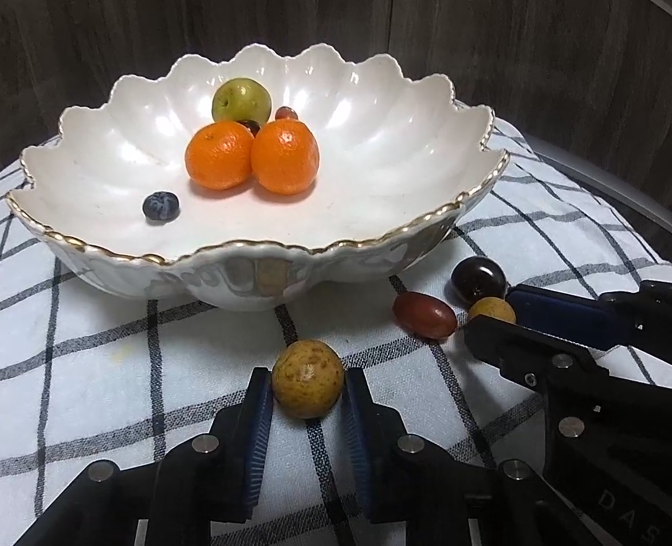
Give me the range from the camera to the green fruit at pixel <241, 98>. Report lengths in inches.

Looks like 9.2in.

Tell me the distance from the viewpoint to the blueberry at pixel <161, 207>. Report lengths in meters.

0.181m or so.

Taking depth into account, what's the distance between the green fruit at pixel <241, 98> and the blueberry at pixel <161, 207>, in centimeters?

Roughly 11.1cm.

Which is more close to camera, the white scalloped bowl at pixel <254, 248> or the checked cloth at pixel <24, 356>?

The closer one is the white scalloped bowl.

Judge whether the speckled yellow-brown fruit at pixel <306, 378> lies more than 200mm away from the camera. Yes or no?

no

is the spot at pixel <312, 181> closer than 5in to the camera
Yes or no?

no

